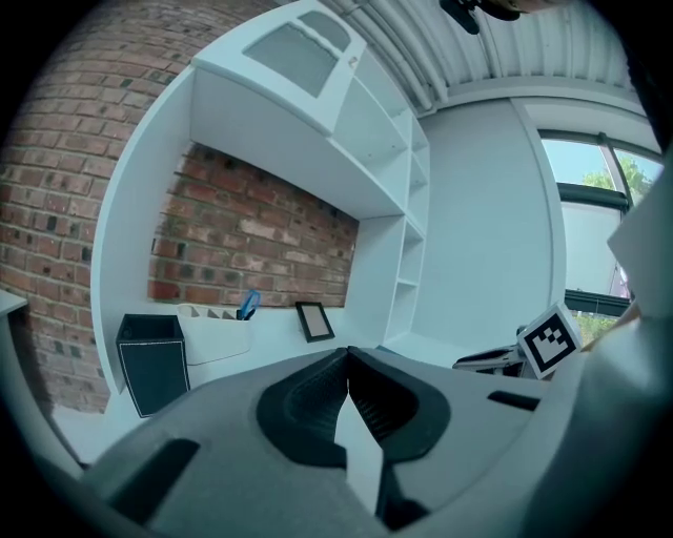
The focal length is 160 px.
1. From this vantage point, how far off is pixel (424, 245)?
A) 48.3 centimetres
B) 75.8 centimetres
B
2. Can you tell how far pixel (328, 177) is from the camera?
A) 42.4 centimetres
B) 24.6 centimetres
A
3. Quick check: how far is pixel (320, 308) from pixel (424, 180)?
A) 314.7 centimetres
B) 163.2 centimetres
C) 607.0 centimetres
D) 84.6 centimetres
D
